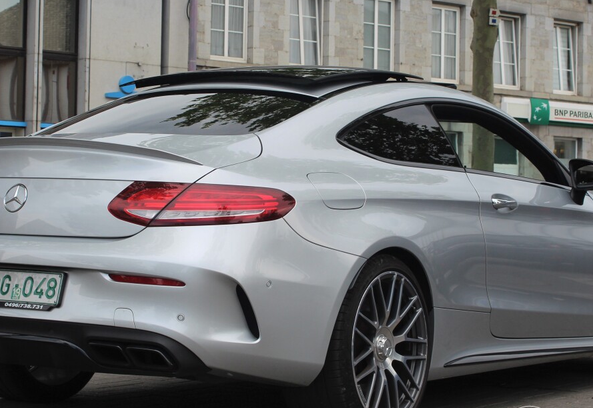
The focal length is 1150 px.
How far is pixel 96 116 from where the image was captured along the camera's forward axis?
17.7 ft

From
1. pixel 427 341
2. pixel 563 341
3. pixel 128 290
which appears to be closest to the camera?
pixel 128 290

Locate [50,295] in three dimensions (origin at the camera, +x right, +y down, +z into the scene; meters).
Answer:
(-0.93, 0.35, 4.37)

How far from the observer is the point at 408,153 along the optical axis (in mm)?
5334

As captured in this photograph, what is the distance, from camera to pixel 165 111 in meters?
5.13

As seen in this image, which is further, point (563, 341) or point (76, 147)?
point (563, 341)

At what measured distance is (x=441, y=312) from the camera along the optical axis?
5.19m

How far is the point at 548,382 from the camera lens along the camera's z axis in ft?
22.2

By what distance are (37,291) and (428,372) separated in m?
1.77

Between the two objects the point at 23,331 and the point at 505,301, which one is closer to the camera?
the point at 23,331

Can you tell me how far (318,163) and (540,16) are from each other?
27.8m

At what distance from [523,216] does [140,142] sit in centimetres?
217

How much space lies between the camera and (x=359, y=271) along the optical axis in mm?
4688

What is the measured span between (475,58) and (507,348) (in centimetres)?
776

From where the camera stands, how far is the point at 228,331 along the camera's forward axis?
4.29m

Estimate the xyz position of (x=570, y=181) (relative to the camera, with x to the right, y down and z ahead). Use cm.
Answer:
(153, -13, 643)

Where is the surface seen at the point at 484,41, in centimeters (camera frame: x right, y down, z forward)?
(209, -181, 1279)

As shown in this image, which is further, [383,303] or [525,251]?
[525,251]

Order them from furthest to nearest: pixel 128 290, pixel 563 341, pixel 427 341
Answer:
pixel 563 341 > pixel 427 341 > pixel 128 290

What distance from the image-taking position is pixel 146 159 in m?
4.44

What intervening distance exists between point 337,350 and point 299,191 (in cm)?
65

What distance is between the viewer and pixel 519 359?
5754 mm

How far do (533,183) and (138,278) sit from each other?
2660 millimetres
